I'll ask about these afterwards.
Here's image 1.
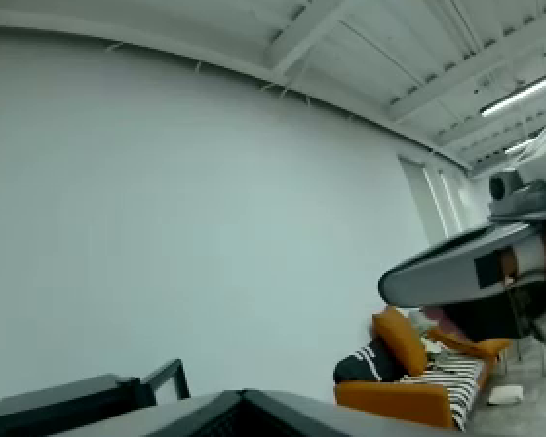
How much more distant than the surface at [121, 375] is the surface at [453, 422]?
around 0.23 m
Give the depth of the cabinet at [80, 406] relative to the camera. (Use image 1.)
around 0.53 m
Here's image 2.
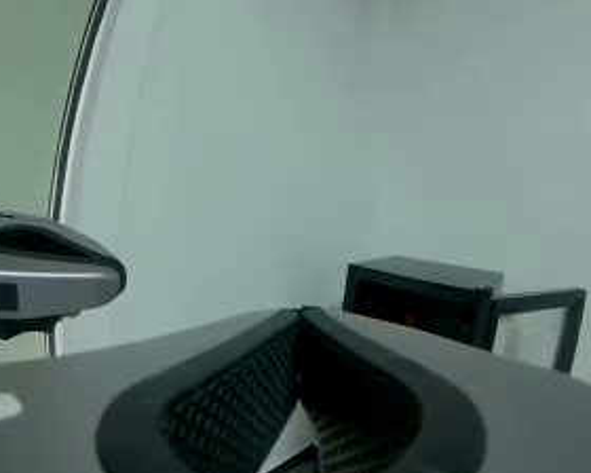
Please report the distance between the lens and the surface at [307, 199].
around 1.15 m
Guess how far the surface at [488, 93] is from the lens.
around 1.00 m
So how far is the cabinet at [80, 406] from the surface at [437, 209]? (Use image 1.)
around 5.11 m
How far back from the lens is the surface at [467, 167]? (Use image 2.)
around 1.08 m
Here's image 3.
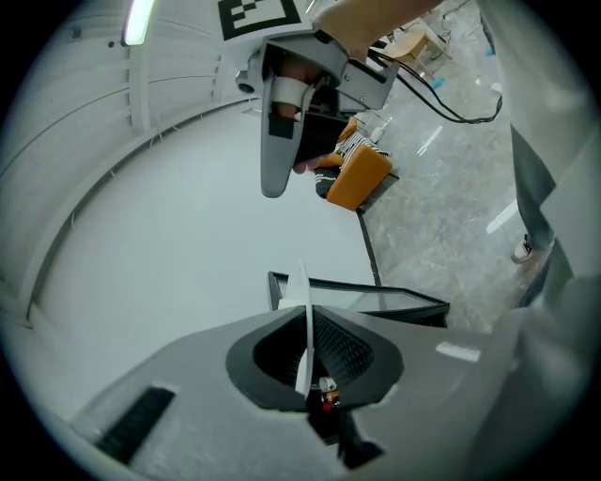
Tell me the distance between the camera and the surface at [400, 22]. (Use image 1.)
around 2.24 m
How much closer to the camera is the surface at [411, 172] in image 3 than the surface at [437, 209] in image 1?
3.46 m
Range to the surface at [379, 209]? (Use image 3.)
around 1.45 m
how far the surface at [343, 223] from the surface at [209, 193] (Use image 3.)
around 1.29 m
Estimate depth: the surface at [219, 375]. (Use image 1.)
around 1.24 m
